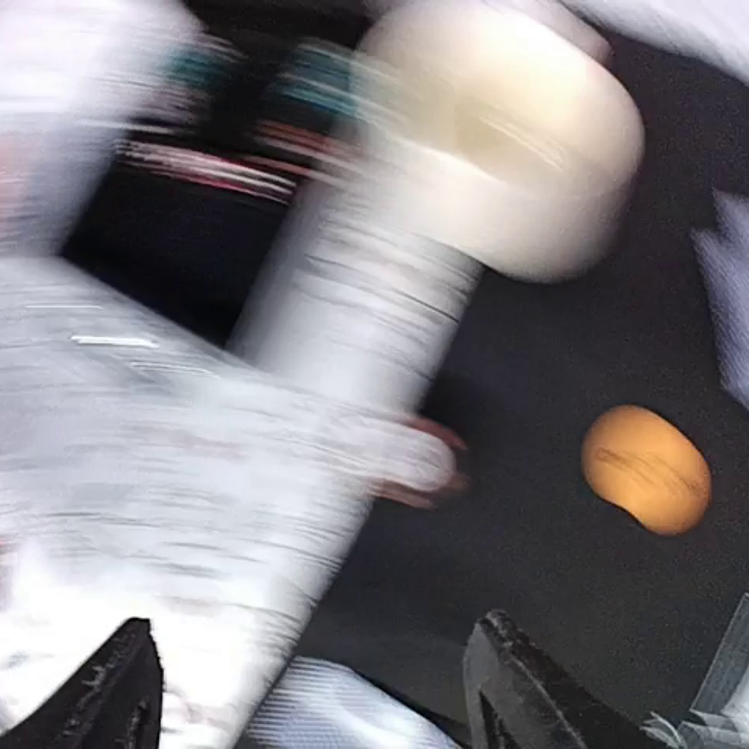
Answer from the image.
You point straight at the cup @ <507, 136> after moving 81 mm to the right and 92 mm up.
The cup @ <507, 136> lies at roughly 192 mm from the camera.
Relative to my fingers, the orange disc @ <642, 464> is on my right.
